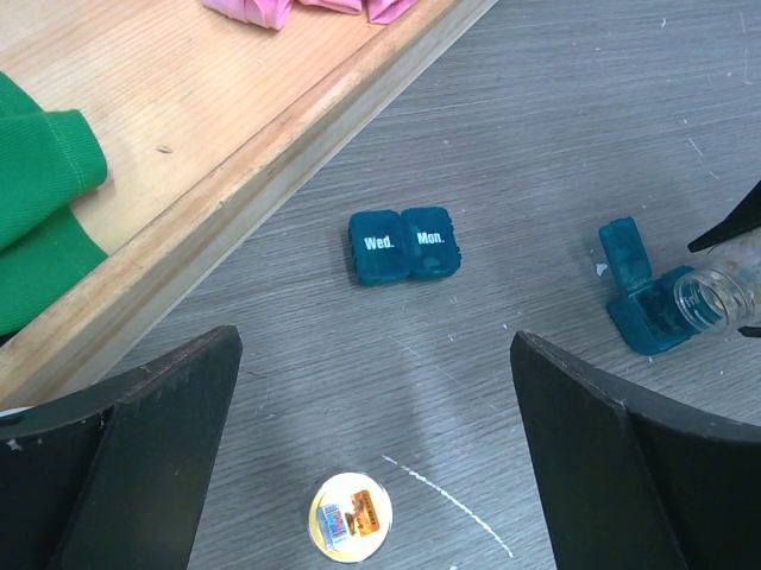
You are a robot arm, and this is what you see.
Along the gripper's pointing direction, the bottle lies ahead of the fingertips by 6.3cm.
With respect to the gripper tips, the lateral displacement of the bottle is 17.2cm right.
